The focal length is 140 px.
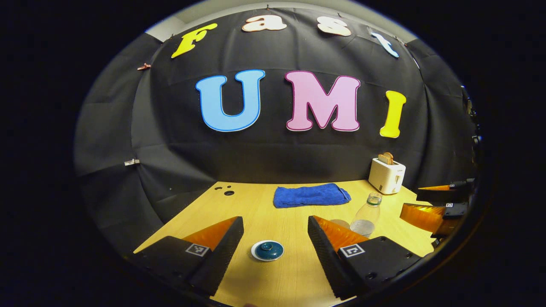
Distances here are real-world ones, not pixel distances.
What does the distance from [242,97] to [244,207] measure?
56.2cm

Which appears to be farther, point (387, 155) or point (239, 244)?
point (387, 155)

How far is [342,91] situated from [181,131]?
33.76 inches

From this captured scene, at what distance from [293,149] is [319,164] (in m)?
0.166

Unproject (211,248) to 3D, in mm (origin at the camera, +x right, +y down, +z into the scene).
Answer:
(-49, 79, 73)

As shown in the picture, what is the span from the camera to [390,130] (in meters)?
0.547

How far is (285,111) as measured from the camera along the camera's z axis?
588mm

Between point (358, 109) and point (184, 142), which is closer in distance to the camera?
point (358, 109)

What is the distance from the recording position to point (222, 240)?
0.292 feet

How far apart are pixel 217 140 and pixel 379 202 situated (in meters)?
0.707

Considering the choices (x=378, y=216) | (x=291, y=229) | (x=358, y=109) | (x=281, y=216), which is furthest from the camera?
(x=358, y=109)

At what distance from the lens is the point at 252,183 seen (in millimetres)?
822

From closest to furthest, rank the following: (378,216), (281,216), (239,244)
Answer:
1. (378,216)
2. (239,244)
3. (281,216)

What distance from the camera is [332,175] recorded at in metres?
0.704

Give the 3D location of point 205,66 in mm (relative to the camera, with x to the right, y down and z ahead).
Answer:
(-363, -529, 490)

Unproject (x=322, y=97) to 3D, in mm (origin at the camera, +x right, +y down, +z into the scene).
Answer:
(202, -294, 534)

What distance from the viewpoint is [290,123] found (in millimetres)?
603

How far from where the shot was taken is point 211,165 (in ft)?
2.402

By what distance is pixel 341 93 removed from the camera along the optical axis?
51.4 cm

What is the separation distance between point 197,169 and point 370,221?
861 mm

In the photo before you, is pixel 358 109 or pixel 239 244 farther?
pixel 358 109

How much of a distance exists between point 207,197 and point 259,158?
37.2 cm

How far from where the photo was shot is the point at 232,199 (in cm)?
63.7
